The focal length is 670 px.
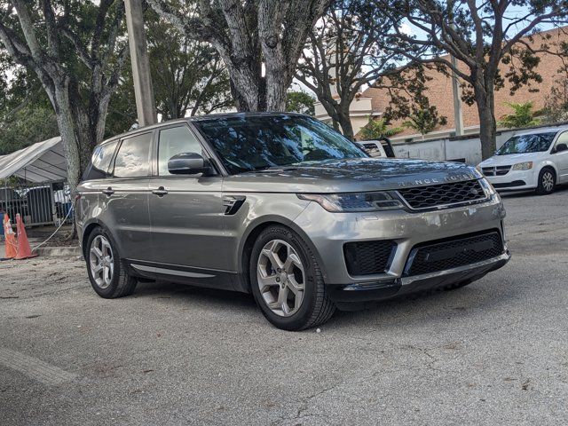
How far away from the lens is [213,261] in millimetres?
5867

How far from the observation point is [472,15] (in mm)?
22000

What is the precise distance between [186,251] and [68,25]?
46.3 ft

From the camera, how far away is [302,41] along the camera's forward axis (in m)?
10.9

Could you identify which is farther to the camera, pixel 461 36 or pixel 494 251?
pixel 461 36

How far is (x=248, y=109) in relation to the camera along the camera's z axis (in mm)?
10961

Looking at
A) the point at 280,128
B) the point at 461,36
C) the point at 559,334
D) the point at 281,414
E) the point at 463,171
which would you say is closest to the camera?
the point at 281,414

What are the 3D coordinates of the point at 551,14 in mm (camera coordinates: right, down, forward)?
(8492, -6295, 21250)

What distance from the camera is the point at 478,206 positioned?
17.4ft

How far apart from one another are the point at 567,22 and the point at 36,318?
65.3 ft

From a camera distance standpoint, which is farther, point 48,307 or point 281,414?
point 48,307

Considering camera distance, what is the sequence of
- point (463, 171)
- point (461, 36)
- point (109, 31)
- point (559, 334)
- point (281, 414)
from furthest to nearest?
1. point (461, 36)
2. point (109, 31)
3. point (463, 171)
4. point (559, 334)
5. point (281, 414)

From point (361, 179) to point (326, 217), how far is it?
0.40 m

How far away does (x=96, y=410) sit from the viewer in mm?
3939

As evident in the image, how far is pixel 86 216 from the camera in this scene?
7766 millimetres

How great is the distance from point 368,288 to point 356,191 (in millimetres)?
716

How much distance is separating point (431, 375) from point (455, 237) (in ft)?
4.88

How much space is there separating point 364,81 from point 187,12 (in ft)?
25.0

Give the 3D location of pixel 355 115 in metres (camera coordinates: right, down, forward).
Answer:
(5.46, -7.42, 51.16)

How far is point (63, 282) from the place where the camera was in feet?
31.0

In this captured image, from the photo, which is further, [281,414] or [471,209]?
[471,209]

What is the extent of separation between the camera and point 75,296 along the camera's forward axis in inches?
315

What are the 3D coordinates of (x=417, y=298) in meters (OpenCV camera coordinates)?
(1.19, 0.76, 5.98)
